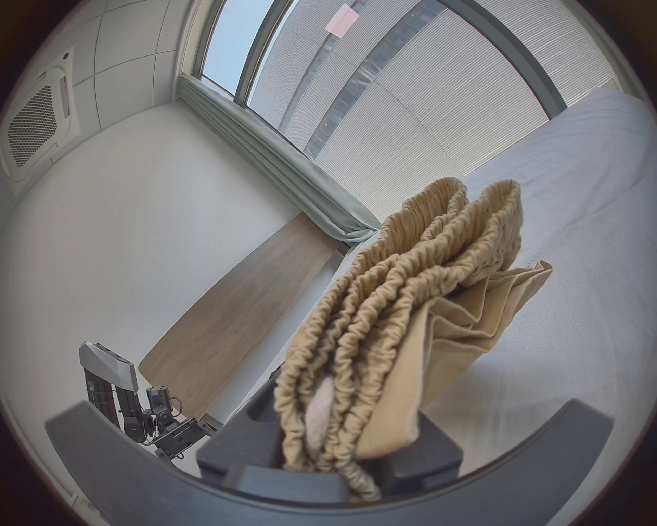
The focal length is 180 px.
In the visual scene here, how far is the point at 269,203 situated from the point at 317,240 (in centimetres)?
45.8

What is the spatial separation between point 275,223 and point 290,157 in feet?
1.548

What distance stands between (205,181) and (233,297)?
34.59 inches

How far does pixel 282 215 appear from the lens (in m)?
1.272

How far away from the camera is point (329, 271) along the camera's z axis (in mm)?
1241

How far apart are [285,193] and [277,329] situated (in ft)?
3.104

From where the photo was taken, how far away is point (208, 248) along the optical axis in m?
0.923

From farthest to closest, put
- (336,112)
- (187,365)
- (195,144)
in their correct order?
1. (195,144)
2. (336,112)
3. (187,365)

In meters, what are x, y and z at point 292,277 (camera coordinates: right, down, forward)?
(-0.221, 0.088, 1.089)

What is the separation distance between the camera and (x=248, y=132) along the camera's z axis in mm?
1082

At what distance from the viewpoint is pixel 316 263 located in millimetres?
1214

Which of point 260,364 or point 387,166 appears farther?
point 387,166

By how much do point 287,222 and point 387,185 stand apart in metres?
0.740

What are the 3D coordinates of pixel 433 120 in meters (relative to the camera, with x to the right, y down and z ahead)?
(0.561, -0.756, 0.690)

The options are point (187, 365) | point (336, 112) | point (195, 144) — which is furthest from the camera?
point (195, 144)

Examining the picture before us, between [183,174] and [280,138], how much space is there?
76.1cm

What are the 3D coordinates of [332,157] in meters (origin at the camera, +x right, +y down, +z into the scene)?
(0.033, -0.732, 1.107)

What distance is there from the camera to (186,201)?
0.938 m

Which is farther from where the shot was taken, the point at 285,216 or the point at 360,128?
the point at 285,216

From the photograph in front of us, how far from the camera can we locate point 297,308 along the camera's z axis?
1030 mm

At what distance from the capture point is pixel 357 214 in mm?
1193

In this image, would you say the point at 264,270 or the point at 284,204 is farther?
the point at 284,204

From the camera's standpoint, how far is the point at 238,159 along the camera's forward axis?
1263mm
